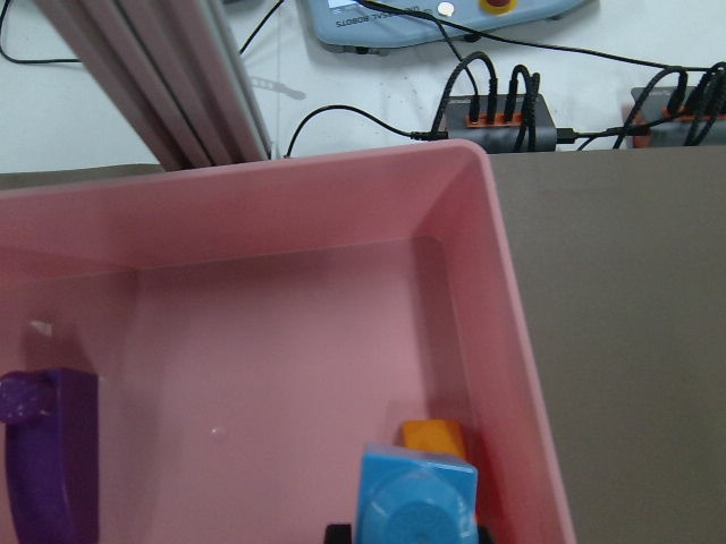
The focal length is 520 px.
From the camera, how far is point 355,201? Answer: 292 mm
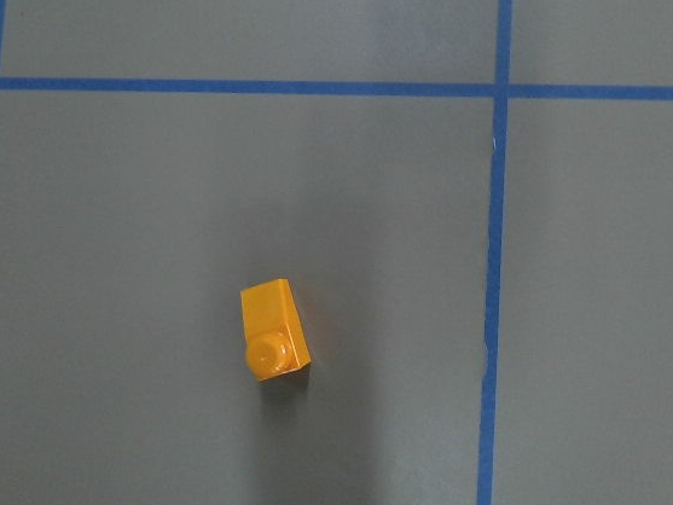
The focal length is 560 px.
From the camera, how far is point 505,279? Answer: 392 mm
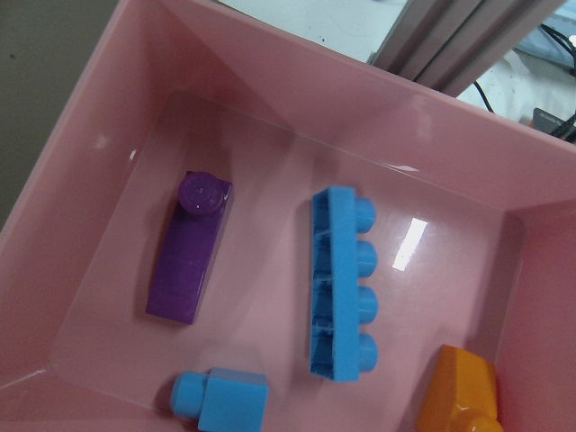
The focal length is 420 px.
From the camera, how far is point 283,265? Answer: 300 mm
